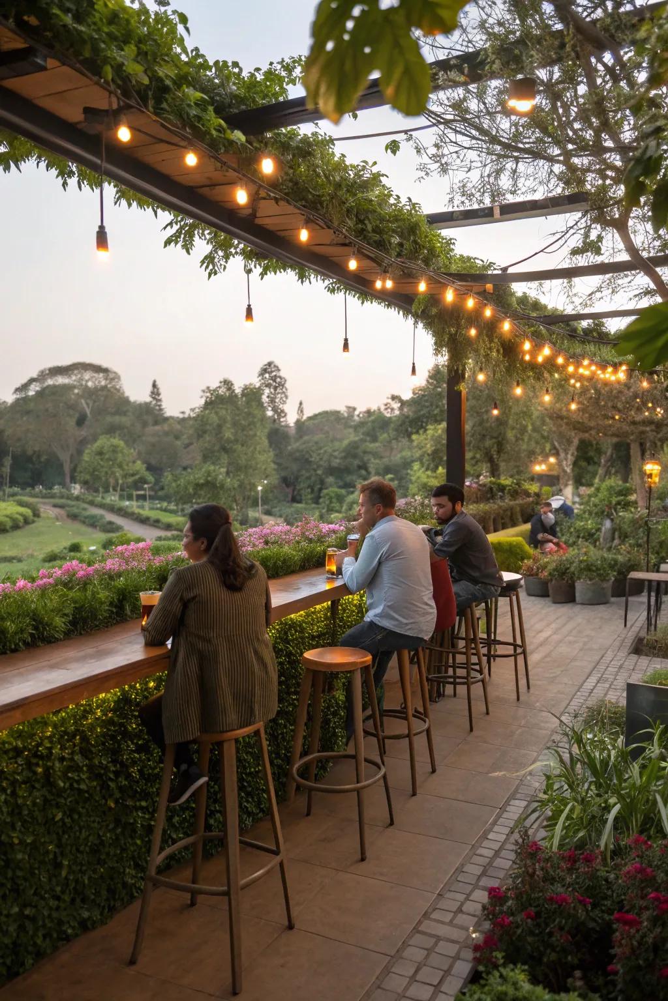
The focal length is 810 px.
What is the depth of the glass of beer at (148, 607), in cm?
332.2
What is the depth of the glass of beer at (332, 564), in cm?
486.3
